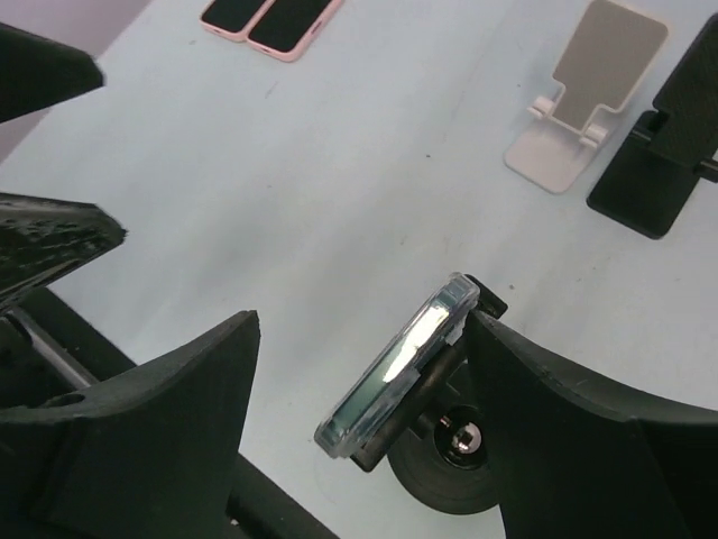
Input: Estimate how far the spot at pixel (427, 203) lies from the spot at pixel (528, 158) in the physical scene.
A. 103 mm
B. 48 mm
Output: A. 103 mm
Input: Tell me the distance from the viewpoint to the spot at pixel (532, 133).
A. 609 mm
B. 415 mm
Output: B. 415 mm
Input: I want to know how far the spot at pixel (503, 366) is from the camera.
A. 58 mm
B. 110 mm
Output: B. 110 mm
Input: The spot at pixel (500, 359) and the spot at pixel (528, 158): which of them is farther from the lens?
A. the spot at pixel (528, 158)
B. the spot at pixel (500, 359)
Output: A. the spot at pixel (528, 158)
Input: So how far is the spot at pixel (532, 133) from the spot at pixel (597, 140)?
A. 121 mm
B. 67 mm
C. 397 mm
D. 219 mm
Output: B. 67 mm
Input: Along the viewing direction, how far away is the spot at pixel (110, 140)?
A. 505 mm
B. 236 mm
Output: A. 505 mm
